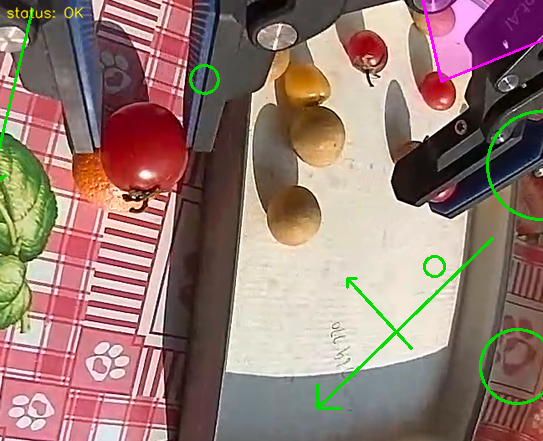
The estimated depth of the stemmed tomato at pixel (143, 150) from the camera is 0.117 m.
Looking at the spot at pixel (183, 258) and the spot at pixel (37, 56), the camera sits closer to the spot at pixel (37, 56).
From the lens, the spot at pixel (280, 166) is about 0.246 m away.
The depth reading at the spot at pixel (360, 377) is 0.285 m.
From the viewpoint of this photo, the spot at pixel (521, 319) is 0.361 m away.
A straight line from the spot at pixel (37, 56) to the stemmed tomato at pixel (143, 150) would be 0.041 m long.
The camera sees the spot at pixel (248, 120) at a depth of 0.200 m.
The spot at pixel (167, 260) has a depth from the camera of 0.221 m.
